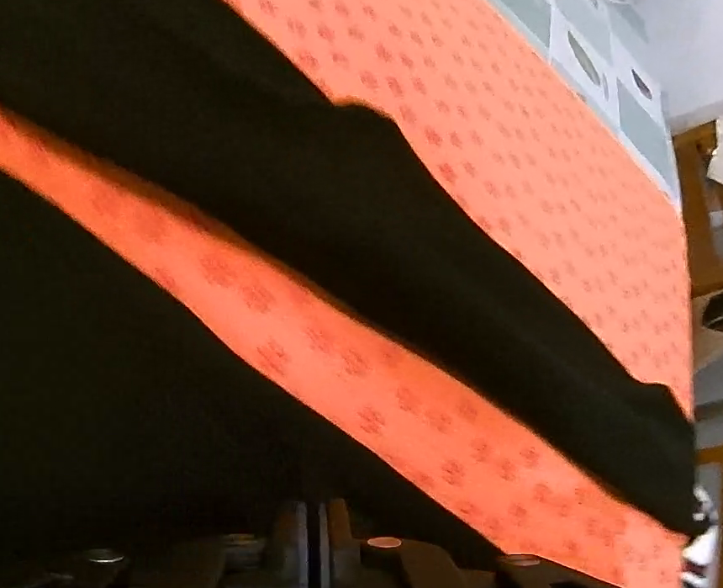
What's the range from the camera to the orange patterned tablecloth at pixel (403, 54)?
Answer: The depth is 0.341 m.
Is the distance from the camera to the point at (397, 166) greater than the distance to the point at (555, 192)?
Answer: no
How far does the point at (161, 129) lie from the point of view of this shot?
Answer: Somewhere near 0.208 m.
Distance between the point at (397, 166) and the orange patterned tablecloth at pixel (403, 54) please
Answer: 0.106 m or so.
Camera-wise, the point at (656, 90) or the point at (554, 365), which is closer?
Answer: That would be the point at (554, 365).
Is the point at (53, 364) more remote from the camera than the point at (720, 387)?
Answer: no
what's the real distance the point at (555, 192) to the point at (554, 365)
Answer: About 0.144 m apart.
